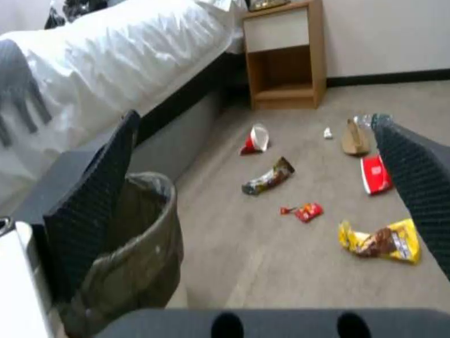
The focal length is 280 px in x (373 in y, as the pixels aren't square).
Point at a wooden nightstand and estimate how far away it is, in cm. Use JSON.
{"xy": [284, 36], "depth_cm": 145.9}
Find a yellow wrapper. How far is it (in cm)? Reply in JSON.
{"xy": [395, 241], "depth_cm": 66.4}
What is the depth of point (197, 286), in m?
0.722
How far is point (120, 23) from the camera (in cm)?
95.9
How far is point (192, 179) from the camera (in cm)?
117.5
